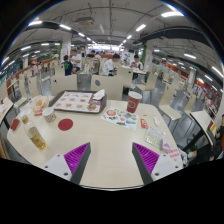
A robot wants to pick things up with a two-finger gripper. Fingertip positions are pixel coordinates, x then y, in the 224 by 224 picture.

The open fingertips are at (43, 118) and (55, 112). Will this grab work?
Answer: Yes

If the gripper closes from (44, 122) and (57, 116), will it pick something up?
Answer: No

